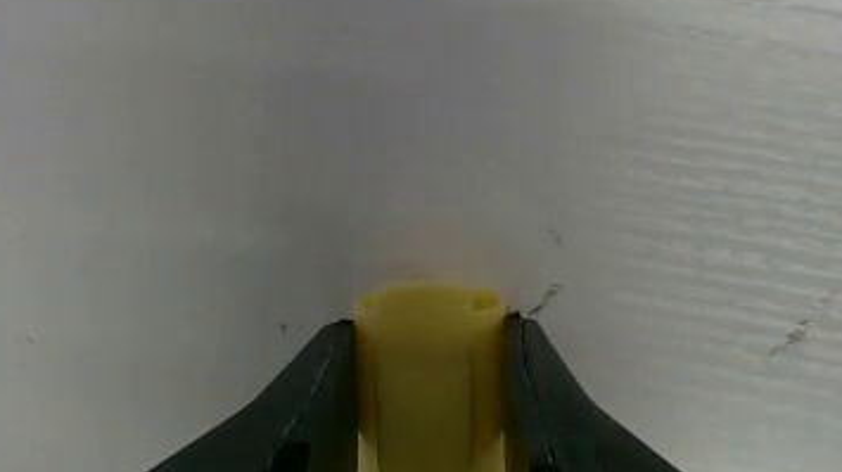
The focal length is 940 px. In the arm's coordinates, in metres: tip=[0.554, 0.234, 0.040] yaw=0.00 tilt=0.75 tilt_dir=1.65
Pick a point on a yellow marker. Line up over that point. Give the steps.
Yellow marker: at (428, 335)
Going straight down, the gripper lands at: (434, 339)
Error right in the picture: about 0.000 m
Error up in the picture: about 0.004 m
Picture right, in the arm's axes = (cos(yaw), sin(yaw)) = (cos(0.00), sin(0.00)) = (1.000, 0.000)
Picture up, in the arm's axes = (-sin(yaw), cos(yaw)) = (0.000, 1.000)
Move = error right * picture right + error up * picture up = 0.000 * (1.000, 0.000) + 0.004 * (0.000, 1.000) = (0.000, 0.004) m
Goal = tip + move = (0.554, 0.234) + (0.000, 0.004) = (0.554, 0.238) m
Distance to move = sqrt(0.000^2 + 0.004^2) = 0.004 m
Lined up before the move (within 0.02 m)? 0.004 < 0.02, so yes
